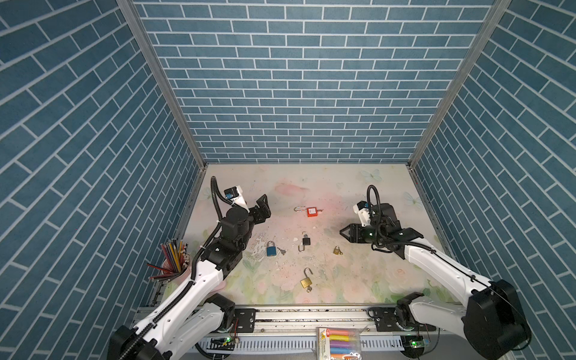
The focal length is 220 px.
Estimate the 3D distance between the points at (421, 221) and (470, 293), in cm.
62.4
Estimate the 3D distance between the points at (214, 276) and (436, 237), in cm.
91.7
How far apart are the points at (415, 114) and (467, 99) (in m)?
0.20
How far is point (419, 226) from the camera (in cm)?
100.2
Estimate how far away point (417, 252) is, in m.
0.56
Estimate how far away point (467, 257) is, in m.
0.88
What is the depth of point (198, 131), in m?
1.11
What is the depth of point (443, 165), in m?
1.02
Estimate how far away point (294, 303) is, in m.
0.79
